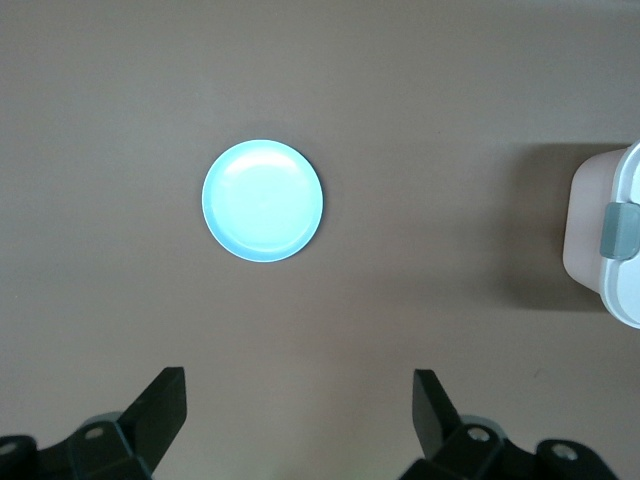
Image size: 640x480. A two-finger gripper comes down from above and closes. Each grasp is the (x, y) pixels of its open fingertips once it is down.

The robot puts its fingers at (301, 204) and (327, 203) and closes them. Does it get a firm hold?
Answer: Yes

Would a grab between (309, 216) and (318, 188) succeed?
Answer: No

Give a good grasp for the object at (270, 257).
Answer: [[242, 137], [260, 193]]

